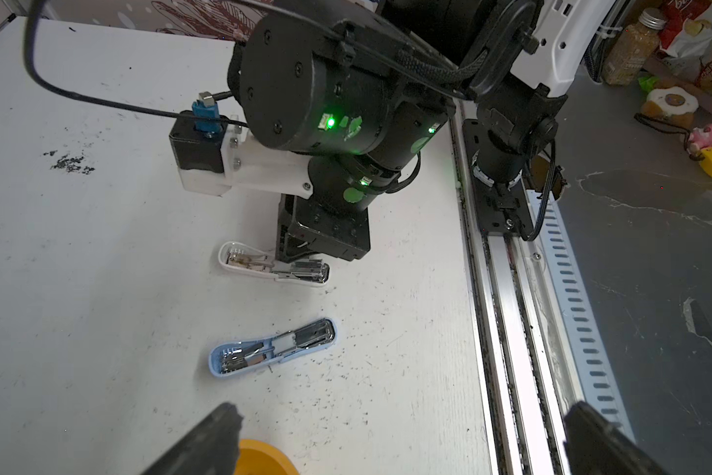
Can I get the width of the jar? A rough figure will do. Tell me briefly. Measured across, the jar comes to 6 cm.
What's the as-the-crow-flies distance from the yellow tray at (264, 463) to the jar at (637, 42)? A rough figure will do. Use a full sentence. In the real scene, the yellow tray at (264, 463) and the jar at (637, 42) are separated by 76 cm, point to point.
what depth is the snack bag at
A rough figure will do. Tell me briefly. The depth of the snack bag is 56 cm.
